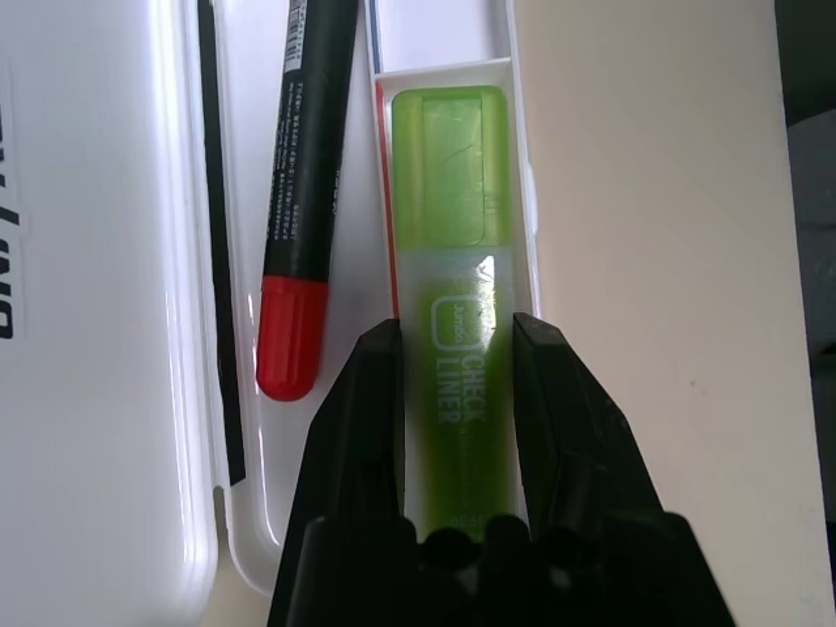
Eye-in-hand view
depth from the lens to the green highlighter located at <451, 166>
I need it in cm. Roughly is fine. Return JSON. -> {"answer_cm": 11}
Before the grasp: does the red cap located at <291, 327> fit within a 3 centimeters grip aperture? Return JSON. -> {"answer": true}
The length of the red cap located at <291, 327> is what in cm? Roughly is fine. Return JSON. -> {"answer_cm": 3}
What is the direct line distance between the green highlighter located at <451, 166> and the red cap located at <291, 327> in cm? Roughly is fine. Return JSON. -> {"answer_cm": 6}
